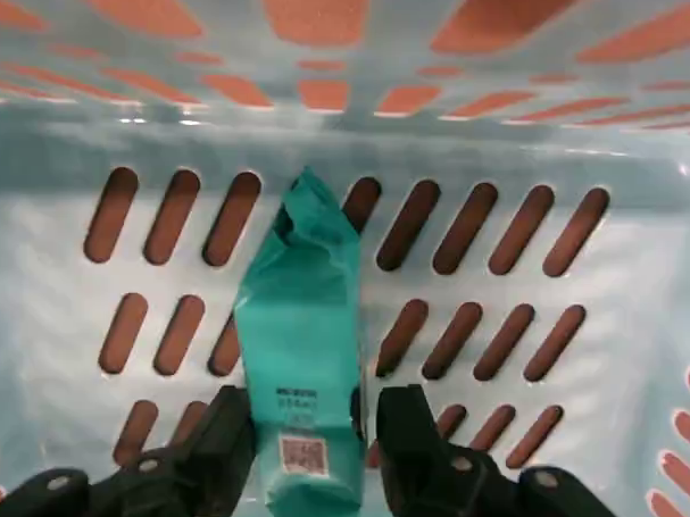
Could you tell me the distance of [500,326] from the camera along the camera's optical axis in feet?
0.588

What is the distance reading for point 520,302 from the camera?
6.95 inches

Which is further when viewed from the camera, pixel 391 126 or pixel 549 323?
pixel 549 323

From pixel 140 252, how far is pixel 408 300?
10.4 cm

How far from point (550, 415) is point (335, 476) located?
0.108 m

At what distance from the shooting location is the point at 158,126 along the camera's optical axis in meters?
0.152

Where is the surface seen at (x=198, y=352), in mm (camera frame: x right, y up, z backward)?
(-59, -38, -177)

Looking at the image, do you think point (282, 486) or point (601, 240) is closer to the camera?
point (282, 486)

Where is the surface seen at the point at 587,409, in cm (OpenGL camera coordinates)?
(10.7, -6.7, -19.2)

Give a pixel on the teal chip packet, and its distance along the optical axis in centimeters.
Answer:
(299,349), 12.6 centimeters

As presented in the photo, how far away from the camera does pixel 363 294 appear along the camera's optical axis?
17.3 centimetres

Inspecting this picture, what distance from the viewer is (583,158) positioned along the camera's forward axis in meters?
0.161

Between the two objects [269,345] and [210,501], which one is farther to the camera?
[269,345]

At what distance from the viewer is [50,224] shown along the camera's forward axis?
16.0 centimetres

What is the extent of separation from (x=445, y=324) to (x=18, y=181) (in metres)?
0.167

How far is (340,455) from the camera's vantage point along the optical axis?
0.135m

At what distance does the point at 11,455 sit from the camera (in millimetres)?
172

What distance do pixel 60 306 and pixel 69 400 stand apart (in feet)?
0.138
